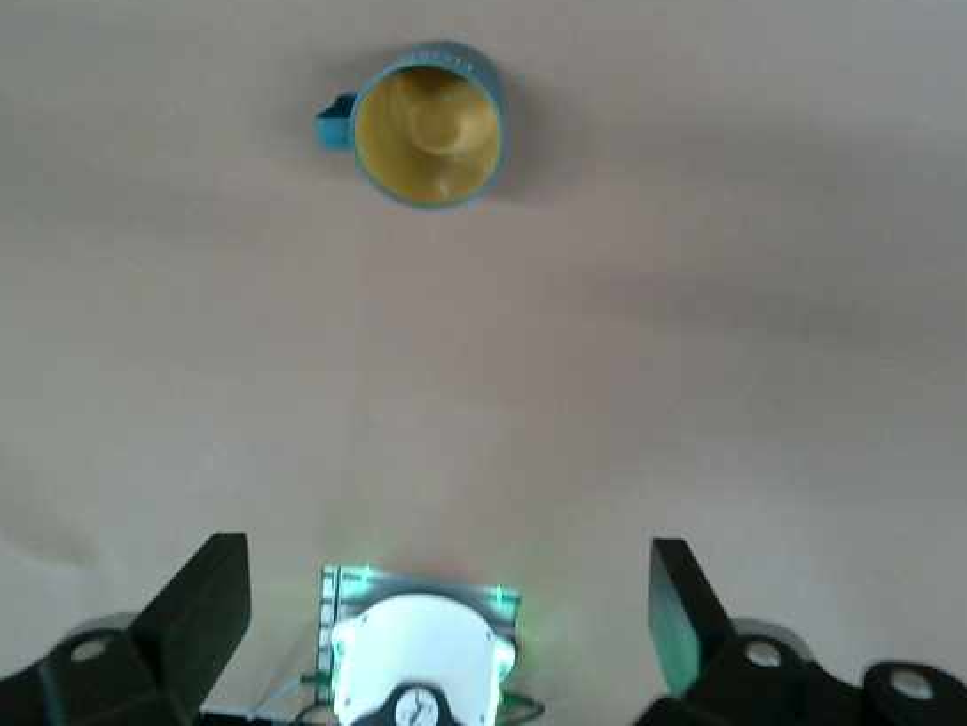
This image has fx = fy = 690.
how much further forward from the gripper tips to the cup
[A] 107.5 centimeters
[B] 57.8 centimeters
[C] 31.1 centimeters
C
What's the hand-relative offset to the handle?
[A] right: 8.0 centimeters; down: 13.3 centimeters; forward: 23.0 centimeters
[B] left: 8.0 centimeters; down: 13.3 centimeters; forward: 23.0 centimeters
[C] left: 8.0 centimeters; up: 13.3 centimeters; forward: 23.0 centimeters
[D] right: 8.0 centimeters; up: 13.3 centimeters; forward: 23.0 centimeters
C
how do i move the hand so it points straight at the cup, left/right and up/down
[A] right: 3.8 centimeters; down: 14.4 centimeters
[B] left: 3.8 centimeters; down: 14.4 centimeters
[C] left: 3.8 centimeters; up: 14.4 centimeters
[D] right: 3.8 centimeters; up: 14.4 centimeters
C
